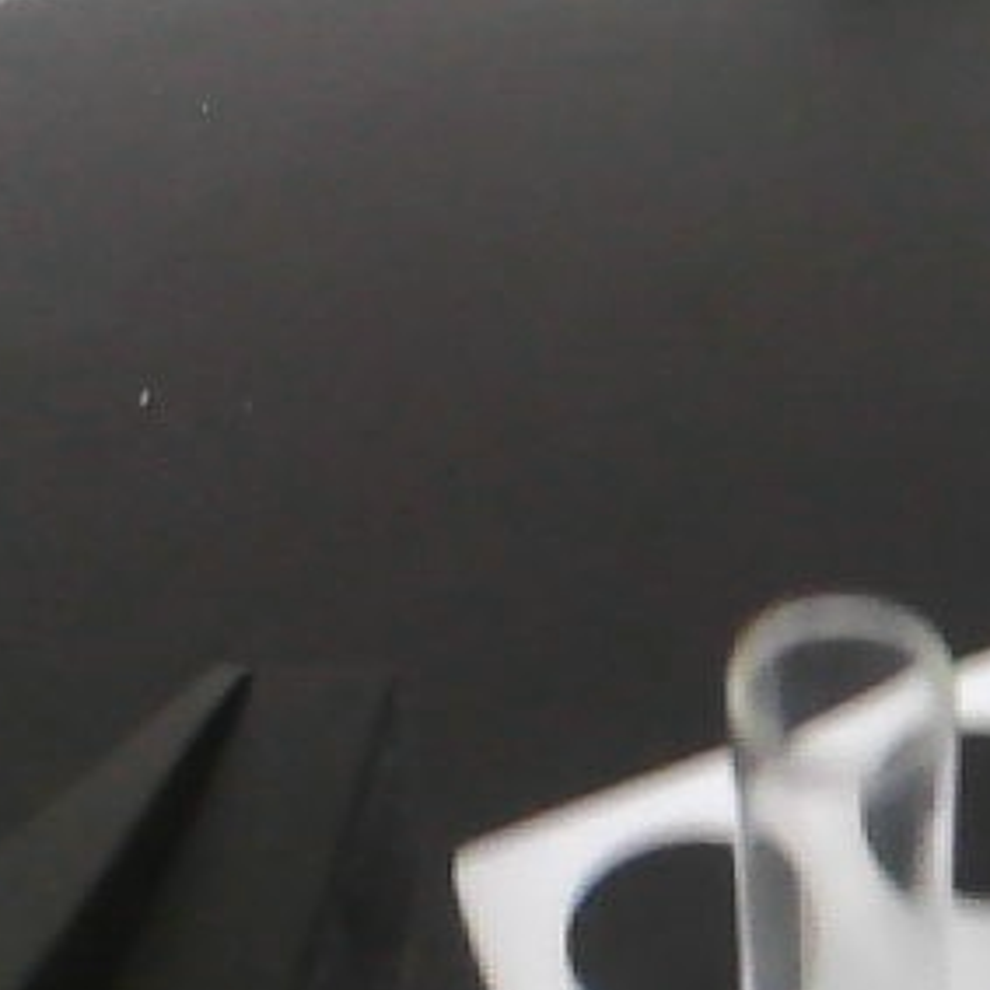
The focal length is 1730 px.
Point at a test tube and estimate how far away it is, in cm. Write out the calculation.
Location: (841, 680)
Edge pixels: (741, 924), (947, 915)
Apparent span = sqrt((947 - 741)^2 + (924 - 915)^2) = 206 px
Physical span ≈ 1.5 cm
Distance = focal length * physical span / apparent span = 1730 * 1.5 / 206 = 12.6 cm
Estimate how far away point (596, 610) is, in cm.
34.1
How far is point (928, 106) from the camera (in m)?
0.527
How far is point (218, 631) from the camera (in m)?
0.337
